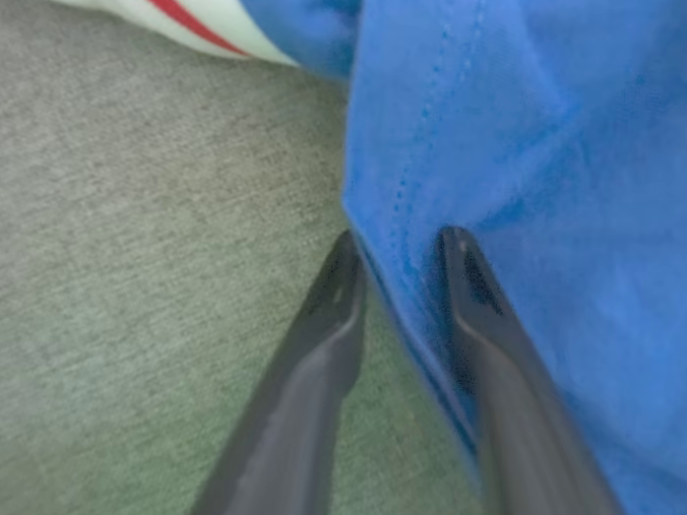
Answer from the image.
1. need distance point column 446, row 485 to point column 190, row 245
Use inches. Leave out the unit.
2.8
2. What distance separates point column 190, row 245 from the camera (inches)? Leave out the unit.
3.8
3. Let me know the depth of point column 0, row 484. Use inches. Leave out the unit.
3.8
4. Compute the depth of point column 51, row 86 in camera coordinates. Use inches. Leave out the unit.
3.6
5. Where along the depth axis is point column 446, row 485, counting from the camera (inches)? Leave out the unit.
4.1
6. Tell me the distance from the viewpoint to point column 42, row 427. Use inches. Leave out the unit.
3.8
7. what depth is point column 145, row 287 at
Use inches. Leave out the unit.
3.8
